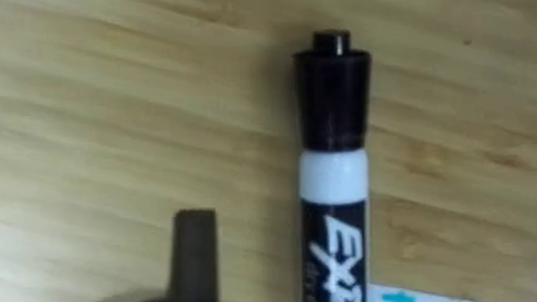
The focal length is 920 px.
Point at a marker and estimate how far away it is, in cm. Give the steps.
Pixel: (330, 68)
Edge pixels: (301, 239), (367, 239)
Size in pixels = 367 - 301 = 66 px
Actual size ≈ 1.6 cm
Distance from the camera = focal length · actual size / size in pixels = 920 · 1.6 / 66 = 22.3 cm
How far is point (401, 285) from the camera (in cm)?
24.9
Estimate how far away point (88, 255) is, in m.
0.24
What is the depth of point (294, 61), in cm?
22.4
